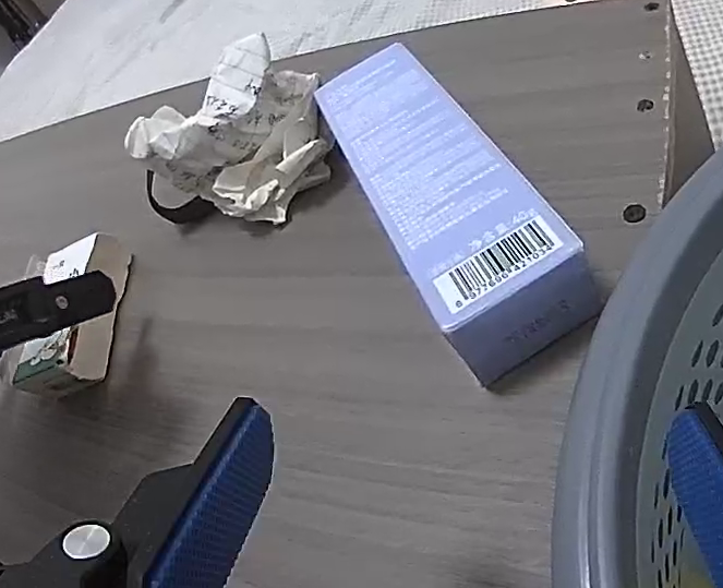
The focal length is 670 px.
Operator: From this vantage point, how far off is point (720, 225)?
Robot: I'd say 155 mm.
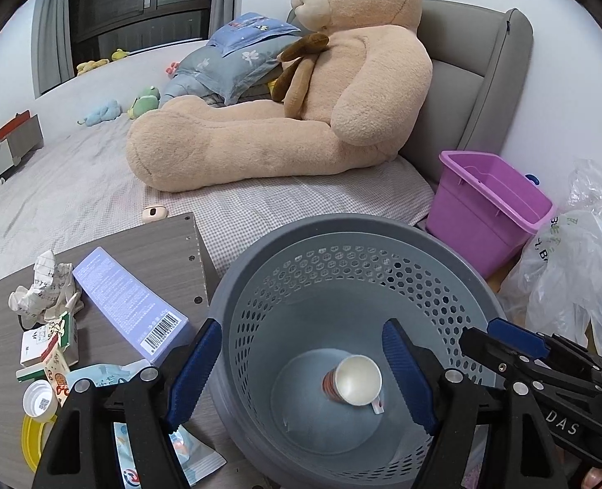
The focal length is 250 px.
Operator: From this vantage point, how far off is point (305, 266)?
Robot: I'd say 277 mm.
